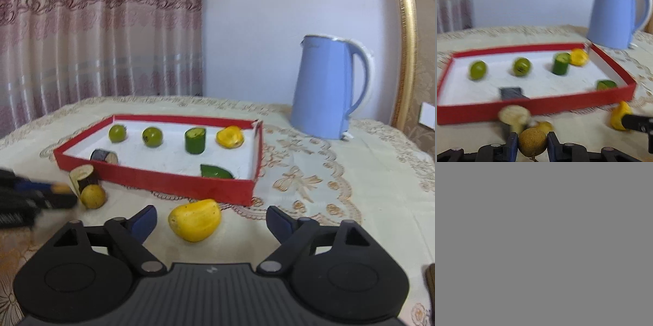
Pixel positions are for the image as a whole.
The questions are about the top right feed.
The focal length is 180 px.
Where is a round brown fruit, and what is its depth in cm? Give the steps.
Pixel: (533, 142)
Edge pixels: (532, 127), (532, 157)
Size in the image = 157 - 127 = 30 px
Real size ≈ 2.2 cm
Depth = focal length * real size / size in the image = 180 * 2.2 / 30 = 13.2 cm
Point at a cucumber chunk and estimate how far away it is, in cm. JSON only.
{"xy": [561, 64], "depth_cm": 32.3}
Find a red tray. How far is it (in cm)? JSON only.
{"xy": [557, 105], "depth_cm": 23.7}
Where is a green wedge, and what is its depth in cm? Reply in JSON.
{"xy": [605, 84], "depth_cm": 26.3}
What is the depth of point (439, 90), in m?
0.247
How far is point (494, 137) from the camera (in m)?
0.211
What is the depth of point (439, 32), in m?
1.086
